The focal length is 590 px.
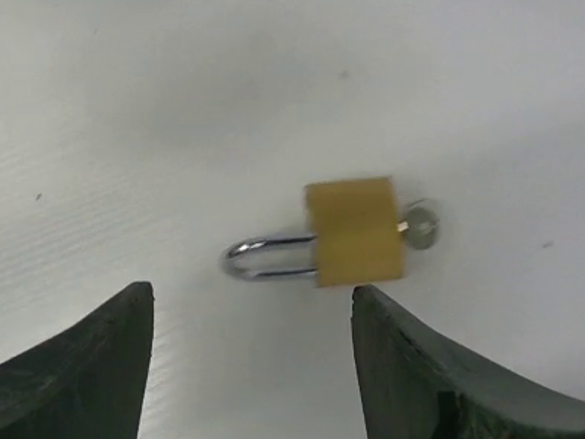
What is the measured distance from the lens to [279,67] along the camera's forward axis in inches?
11.46

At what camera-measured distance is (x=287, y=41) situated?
0.964ft

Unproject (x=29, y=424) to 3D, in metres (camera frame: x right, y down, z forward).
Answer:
(-0.032, 0.025, 0.067)

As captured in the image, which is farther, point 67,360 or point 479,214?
point 479,214

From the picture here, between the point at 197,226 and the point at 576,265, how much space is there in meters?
0.186

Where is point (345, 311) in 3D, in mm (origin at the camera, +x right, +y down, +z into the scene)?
(24, 43, 276)

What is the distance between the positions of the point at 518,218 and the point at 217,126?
0.154m

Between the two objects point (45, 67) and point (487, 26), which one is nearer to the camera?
point (45, 67)

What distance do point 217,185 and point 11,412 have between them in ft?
0.704

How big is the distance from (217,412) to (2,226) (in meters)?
0.132

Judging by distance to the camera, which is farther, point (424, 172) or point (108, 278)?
point (424, 172)

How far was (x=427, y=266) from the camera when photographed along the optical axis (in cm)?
28.4

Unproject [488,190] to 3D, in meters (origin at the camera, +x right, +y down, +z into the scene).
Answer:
(0.096, -0.014, 0.294)

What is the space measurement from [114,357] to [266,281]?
168 millimetres

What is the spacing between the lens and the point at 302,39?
295 mm

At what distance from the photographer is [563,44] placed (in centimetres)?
31.2

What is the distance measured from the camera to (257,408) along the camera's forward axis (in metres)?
0.264

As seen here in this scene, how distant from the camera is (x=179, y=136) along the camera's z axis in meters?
0.280

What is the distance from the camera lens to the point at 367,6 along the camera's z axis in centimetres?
30.2

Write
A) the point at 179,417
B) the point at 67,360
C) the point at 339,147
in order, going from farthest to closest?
the point at 339,147 → the point at 179,417 → the point at 67,360

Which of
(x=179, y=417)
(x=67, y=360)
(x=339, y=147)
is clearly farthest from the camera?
(x=339, y=147)

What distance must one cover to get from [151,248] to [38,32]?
0.122 meters

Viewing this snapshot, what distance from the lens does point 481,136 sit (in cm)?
29.8
